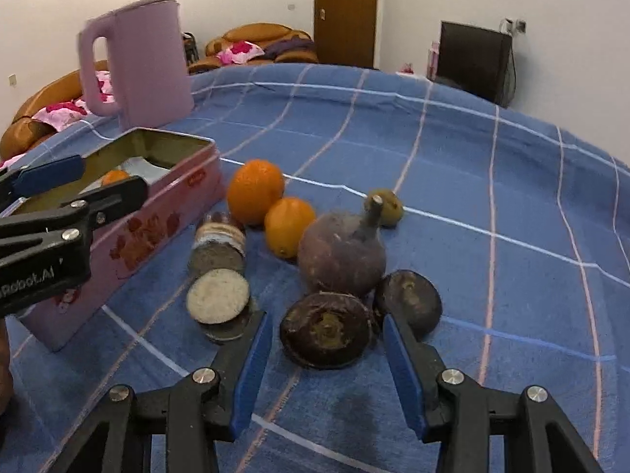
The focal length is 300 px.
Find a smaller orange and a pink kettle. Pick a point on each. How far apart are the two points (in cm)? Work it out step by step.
Smaller orange: at (291, 215), depth ≈ 17.9 cm
Pink kettle: at (145, 51), depth ≈ 31.1 cm
Gap across the image ≈ 35.9 cm
Depth gap = 31.1 − 17.9 = 13.2 cm
Distance = √(gap across the image² + depth gap²) = √(35.9² + 13.2²) = 38.2 cm
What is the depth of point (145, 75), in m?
0.34
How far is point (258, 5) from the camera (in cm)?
301.2
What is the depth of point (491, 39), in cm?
109.6
